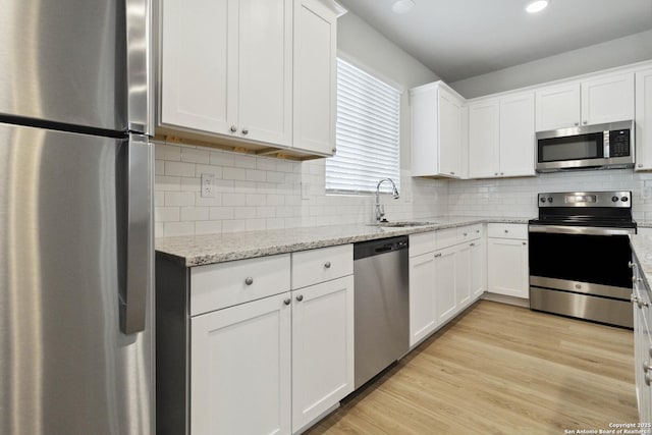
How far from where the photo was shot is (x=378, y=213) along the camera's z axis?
299cm

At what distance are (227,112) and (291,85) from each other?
48cm

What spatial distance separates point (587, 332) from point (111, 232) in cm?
352

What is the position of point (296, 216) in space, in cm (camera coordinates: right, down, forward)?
(-21, -1, 236)

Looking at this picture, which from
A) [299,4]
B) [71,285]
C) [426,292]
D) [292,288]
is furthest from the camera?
[426,292]

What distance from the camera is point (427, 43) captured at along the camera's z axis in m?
3.40

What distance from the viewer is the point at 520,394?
1906mm

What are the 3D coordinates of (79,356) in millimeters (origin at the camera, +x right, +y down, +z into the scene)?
(-636, 358, 859)

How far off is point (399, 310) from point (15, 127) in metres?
2.00

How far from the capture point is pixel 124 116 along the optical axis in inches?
35.5

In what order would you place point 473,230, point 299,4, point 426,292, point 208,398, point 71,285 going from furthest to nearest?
point 473,230 → point 426,292 → point 299,4 → point 208,398 → point 71,285

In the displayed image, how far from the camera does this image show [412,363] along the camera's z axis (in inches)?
89.9

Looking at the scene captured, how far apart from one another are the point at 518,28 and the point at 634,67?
110 centimetres

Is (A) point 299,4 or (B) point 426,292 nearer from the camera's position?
(A) point 299,4

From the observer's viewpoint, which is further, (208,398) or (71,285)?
(208,398)

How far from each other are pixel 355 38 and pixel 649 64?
266 centimetres

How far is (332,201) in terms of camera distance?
8.68 ft

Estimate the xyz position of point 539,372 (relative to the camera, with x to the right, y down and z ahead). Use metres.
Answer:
(1.39, 1.01, 2.16)

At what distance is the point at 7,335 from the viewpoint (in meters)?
0.75

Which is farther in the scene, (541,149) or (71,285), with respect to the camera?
(541,149)

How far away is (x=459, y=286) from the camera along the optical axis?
304cm

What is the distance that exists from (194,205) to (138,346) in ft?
3.08

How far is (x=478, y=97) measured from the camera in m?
4.21
